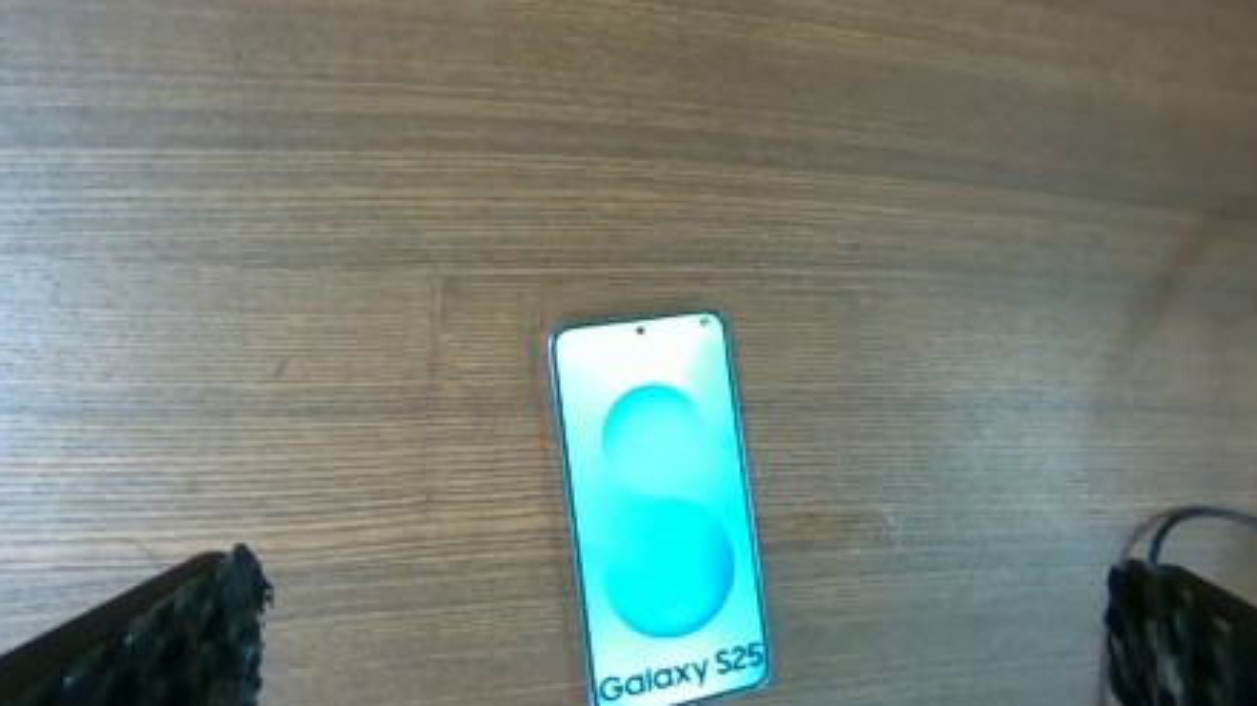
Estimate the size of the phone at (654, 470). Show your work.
Real size: about 14.2 cm
Edge pixels: (636, 320), (684, 703)
Size in the image = sqrt((684 - 636)^2 + (703 - 320)^2) = 386 px
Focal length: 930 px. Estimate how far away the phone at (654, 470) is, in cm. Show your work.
Distance from the camera = focal length * real size / size in the image = 930 * 14.2 / 386 = 34.2 cm
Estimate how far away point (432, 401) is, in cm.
33.1
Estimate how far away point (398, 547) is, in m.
0.32
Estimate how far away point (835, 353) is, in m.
0.39
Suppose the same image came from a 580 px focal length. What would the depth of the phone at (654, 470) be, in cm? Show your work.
Distance from the camera = focal length * real size / size in the image = 580 * 14.2 / 386 = 21.3 cm
